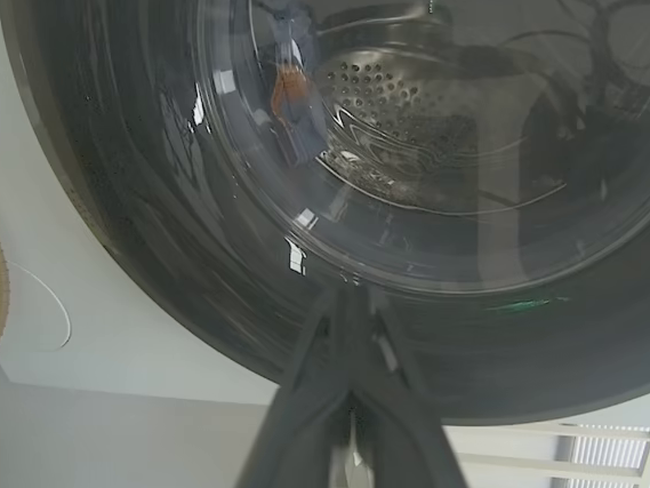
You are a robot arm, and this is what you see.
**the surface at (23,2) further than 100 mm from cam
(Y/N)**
Y.

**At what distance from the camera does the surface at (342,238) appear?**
383 mm.

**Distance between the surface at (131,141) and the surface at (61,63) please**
55 mm.

